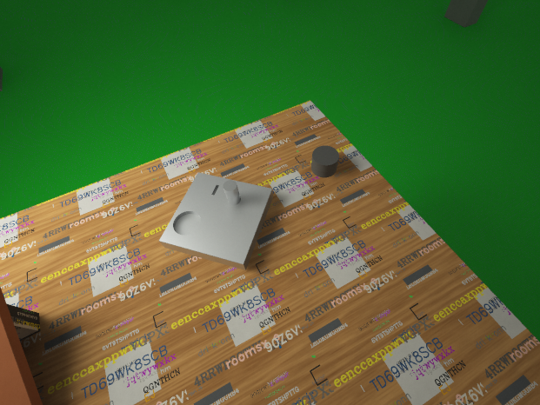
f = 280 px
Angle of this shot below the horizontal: 56°
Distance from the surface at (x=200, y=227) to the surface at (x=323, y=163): 10.4 inches
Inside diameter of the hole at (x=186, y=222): 2.0 inches
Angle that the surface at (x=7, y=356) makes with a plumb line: 68°
